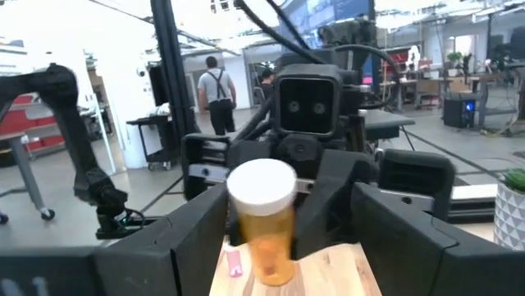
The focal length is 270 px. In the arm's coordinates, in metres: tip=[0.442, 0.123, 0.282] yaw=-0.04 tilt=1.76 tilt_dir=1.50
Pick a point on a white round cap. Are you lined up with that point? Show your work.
White round cap: pixel (261, 186)
Going straight down, the gripper lands at: (292, 194)
Error right in the image: about -0.012 m
Error up in the image: about -0.008 m (measured parallel to the ground, though from here the point appears above the landing spot)
Image right, in the arm's axes = (cos(yaw), sin(yaw)) = (cos(-0.04), sin(-0.04)) = (0.999, -0.040)
Image up, in the arm's axes = (-sin(yaw), cos(yaw)) = (0.040, 0.999)
Move = error right * image right + error up * image up = -0.012 * (0.999, -0.040) + (-0.008) * (0.040, 0.999) = (-0.012, -0.008) m
New position = tip + move = (0.442, 0.123) + (-0.012, -0.008) = (0.430, 0.115) m
Length of the move = sqrt((-0.012)^2 + (-0.008)^2) = 0.014 m
Lined up (within 0.02 m)? 0.014 < 0.02, so yes
